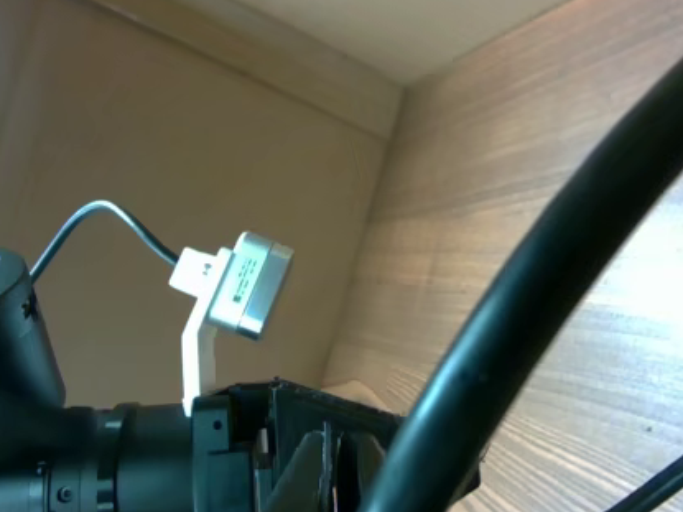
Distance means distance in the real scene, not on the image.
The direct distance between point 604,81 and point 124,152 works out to 68.9cm.
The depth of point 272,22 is 92.2cm.
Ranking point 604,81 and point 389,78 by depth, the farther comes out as point 389,78.
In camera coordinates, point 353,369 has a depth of 89.0cm.
